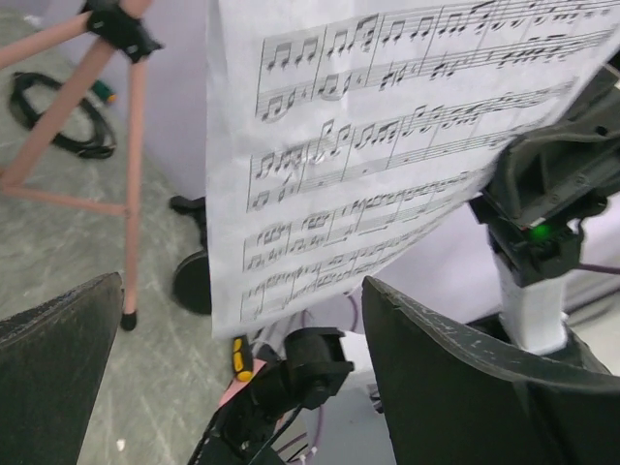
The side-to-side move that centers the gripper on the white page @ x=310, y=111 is 2.4 centimetres to the right.
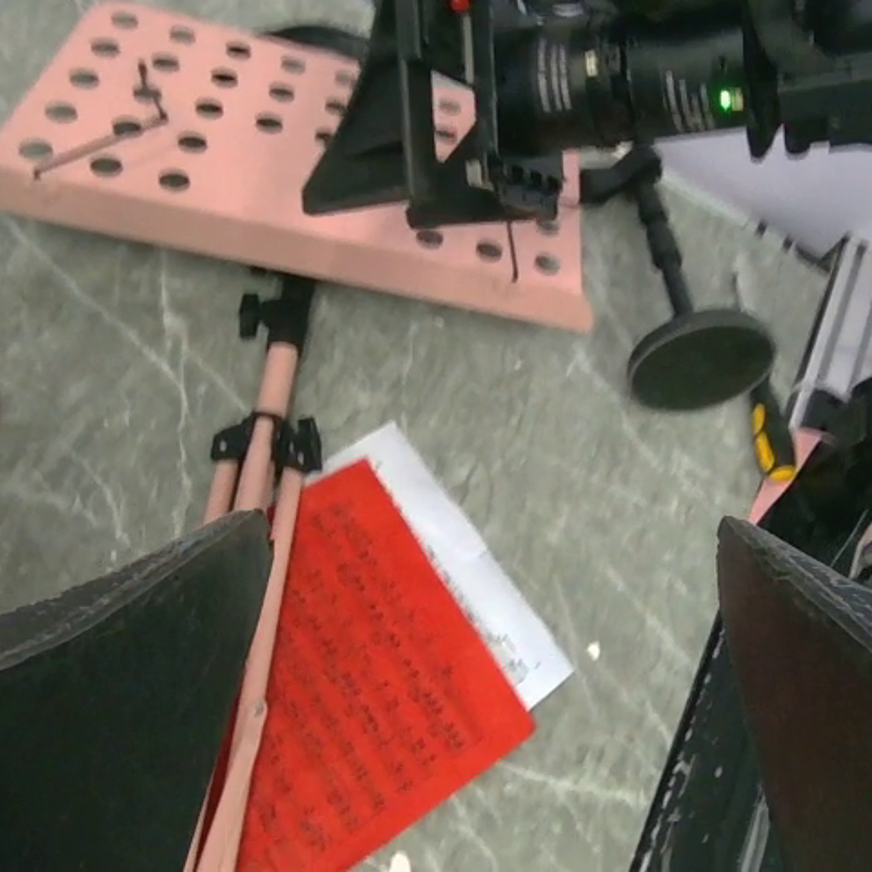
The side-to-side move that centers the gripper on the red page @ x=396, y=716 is 7.0 centimetres to the left.
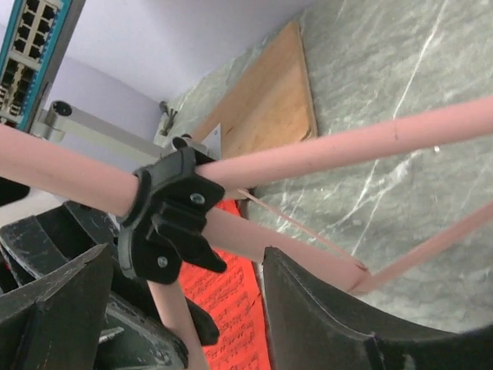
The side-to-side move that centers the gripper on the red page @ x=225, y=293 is 3.6 centimetres to the right.
